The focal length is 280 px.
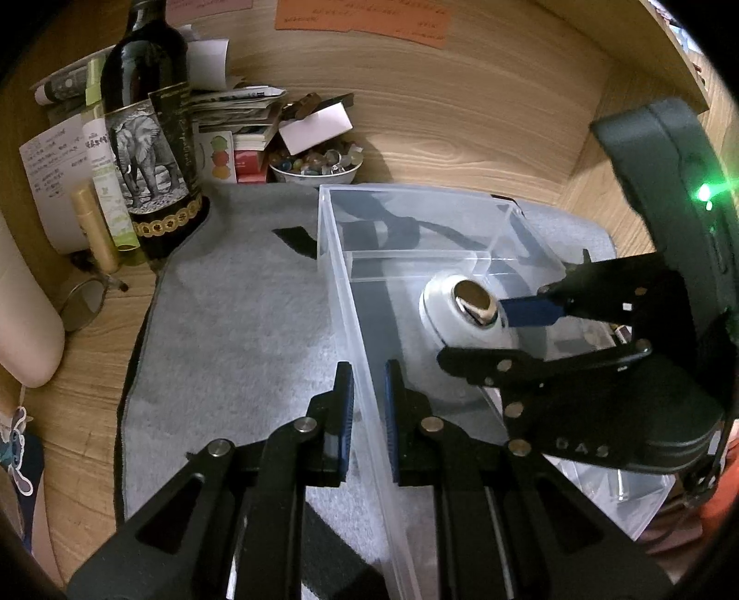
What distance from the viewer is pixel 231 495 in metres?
0.053

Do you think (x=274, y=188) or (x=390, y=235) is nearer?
(x=390, y=235)

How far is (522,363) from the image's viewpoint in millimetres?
108

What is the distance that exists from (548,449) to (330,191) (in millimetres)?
180

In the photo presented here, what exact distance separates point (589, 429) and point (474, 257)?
20.2 centimetres

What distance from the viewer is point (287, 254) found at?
0.769 feet

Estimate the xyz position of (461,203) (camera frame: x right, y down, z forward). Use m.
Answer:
(0.070, -0.074, 0.202)

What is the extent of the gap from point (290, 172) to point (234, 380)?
212 millimetres

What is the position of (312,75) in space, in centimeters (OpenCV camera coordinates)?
(-6.9, -27.1, 26.0)

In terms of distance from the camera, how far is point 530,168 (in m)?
0.400

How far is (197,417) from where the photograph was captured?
137 millimetres

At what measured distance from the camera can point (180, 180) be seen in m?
0.165

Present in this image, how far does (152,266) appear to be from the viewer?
0.655 feet

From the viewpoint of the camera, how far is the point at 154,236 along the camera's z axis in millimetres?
175

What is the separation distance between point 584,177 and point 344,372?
0.550 m

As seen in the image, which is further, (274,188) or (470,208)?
(274,188)

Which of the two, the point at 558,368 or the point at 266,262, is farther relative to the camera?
the point at 266,262

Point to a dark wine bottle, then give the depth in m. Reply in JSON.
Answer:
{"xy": [153, 139], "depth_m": 0.125}

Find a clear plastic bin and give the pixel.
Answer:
(351, 296)
